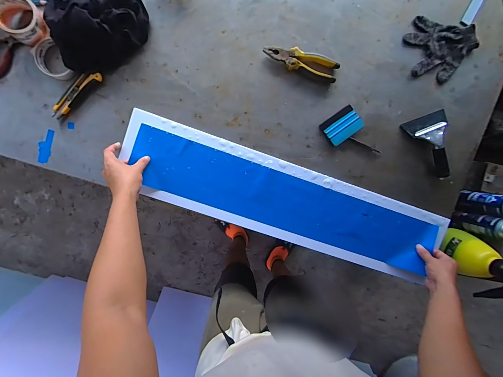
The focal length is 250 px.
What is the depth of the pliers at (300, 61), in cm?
62.2
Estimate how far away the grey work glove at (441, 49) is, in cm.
64.8
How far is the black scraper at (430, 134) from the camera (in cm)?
66.9
